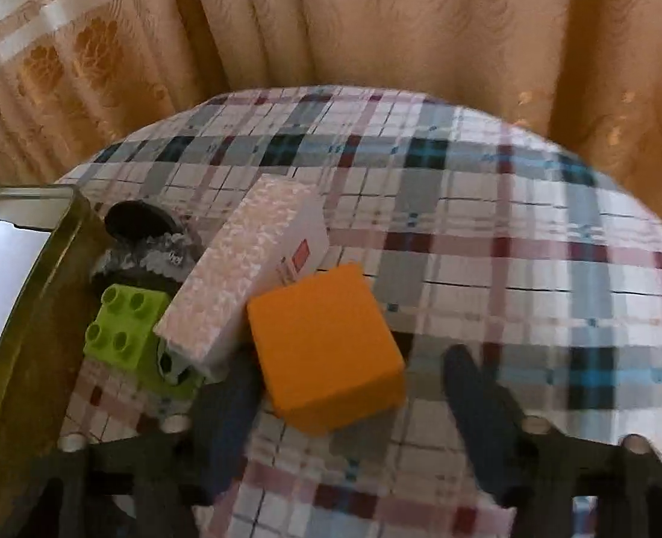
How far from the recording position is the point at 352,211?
173 millimetres

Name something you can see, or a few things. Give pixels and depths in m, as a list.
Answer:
- orange cube (326, 358): 0.099 m
- dark hair clip (142, 239): 0.152 m
- pink patterned box (253, 273): 0.117 m
- green studded brick (125, 327): 0.118 m

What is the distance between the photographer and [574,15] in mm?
183

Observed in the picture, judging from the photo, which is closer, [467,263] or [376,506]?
[376,506]

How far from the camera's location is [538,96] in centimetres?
19.8

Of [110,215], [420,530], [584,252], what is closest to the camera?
[420,530]

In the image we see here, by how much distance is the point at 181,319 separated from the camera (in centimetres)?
11.2

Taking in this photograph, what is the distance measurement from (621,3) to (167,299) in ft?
1.037

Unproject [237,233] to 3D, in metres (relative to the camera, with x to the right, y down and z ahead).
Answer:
(-0.033, -0.012, 0.128)

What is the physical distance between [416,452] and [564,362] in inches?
2.50

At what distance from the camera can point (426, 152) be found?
18.0cm

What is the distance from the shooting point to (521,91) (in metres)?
0.199

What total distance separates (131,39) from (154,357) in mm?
408

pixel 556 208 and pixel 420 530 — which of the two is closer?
pixel 420 530

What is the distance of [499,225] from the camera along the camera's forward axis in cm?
14.9

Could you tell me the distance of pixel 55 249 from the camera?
14.0 centimetres

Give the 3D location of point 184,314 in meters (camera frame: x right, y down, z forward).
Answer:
(-0.047, 0.015, 0.113)
